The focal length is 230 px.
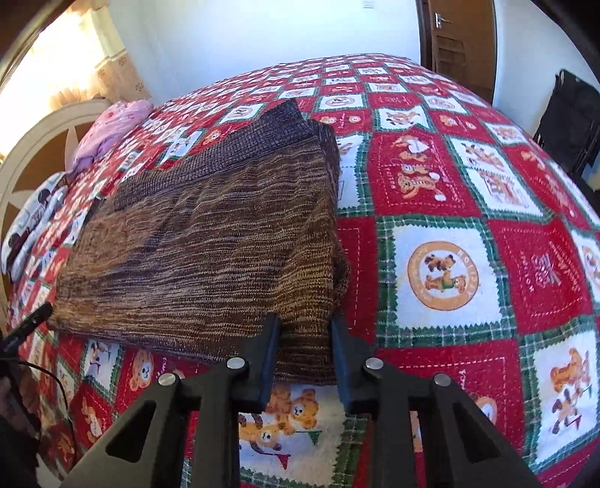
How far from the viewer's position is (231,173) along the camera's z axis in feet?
0.719

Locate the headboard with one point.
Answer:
(34, 158)

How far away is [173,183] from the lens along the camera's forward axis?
236mm

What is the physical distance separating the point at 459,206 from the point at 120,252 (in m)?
0.329

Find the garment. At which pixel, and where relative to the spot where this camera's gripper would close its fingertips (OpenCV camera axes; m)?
[210,240], offset (-0.073, -0.050, 0.042)

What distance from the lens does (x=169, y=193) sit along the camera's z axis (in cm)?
23.1

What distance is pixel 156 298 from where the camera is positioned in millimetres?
153

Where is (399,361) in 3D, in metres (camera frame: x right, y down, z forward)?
(0.053, 0.056, 0.108)

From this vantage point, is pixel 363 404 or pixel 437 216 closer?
pixel 363 404

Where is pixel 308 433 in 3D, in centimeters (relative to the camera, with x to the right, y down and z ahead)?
(0.3, 9.0, 9.4)

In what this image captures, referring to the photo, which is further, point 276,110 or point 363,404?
point 276,110

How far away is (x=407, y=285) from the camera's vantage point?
13.2 centimetres

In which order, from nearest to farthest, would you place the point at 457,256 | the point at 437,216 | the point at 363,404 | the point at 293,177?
the point at 363,404 → the point at 457,256 → the point at 437,216 → the point at 293,177

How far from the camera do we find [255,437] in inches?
3.79

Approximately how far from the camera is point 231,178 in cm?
21.5

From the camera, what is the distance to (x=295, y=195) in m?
0.178

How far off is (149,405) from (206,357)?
0.234 feet

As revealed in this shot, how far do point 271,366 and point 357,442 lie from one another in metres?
0.067

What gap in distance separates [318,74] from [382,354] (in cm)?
72.8
